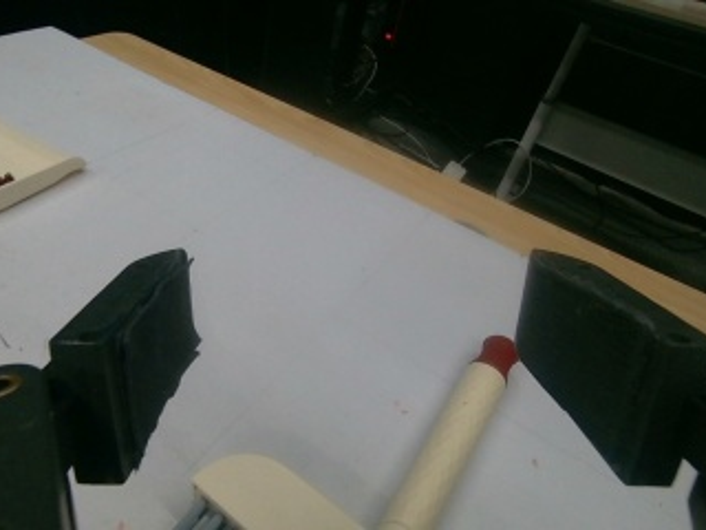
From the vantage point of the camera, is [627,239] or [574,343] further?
[627,239]

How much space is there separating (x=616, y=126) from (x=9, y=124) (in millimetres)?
1568

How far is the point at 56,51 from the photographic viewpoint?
0.504m

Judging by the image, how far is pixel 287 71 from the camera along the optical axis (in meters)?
1.676

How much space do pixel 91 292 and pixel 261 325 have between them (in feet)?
0.344

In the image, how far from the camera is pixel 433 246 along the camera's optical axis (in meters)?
0.375

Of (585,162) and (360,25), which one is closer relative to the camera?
(585,162)

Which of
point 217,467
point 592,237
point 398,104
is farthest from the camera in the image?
point 398,104

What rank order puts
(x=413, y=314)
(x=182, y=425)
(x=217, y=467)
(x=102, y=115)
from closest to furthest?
(x=217, y=467) → (x=182, y=425) → (x=413, y=314) → (x=102, y=115)

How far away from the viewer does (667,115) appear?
4.655 feet

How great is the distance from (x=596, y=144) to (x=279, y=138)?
1.385 metres

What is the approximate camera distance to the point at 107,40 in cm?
58.7

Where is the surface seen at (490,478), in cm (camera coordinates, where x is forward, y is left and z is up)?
(24.6, -6.9, -10.7)

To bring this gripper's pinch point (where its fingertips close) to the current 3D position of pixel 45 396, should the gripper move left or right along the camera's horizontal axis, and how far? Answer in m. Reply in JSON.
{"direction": "left", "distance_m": 0.040}

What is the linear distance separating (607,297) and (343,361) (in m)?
0.212

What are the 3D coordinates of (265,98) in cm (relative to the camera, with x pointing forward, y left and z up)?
(55.2, 10.2, 19.4)

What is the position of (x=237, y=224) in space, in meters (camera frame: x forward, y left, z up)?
(0.350, 0.086, 0.030)

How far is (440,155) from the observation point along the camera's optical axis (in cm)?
188.4

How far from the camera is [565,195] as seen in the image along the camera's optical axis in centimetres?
190.4

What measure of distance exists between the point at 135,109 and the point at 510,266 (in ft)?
1.208

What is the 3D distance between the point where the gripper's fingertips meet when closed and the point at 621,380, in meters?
0.056

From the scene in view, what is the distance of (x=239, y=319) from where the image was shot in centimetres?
28.7

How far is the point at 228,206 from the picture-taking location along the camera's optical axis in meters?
0.364

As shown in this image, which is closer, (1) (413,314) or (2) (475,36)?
(1) (413,314)

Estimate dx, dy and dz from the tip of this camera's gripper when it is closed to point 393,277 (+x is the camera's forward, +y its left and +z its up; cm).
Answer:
(22.9, -2.8, -0.2)

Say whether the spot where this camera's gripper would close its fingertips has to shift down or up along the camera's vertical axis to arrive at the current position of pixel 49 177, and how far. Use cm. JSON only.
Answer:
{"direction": "up", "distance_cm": 7.0}

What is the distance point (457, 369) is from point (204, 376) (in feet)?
0.486
